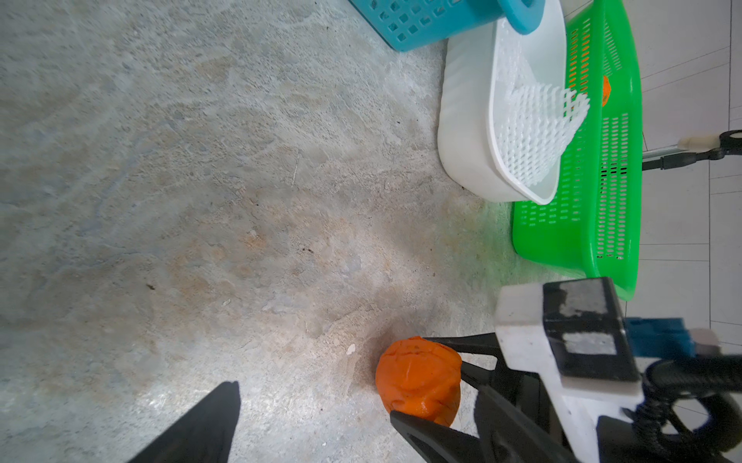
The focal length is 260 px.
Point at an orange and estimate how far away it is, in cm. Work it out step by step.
Location: (418, 370)
Edge pixels: (377, 367), (459, 387)
Apparent size = √((459 - 377)² + (387 - 367)²) = 84 px
Real size ≈ 6.0 cm
Distance from the camera = focal length × real size / apparent size = 260 × 6.0 / 84 = 18.6 cm
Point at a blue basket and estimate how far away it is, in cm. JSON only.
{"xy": [410, 23], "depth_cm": 19.8}
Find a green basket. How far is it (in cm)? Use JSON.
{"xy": [578, 235], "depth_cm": 28.7}
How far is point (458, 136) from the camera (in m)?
0.23
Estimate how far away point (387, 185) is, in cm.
22.7
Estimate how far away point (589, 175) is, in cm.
28.0
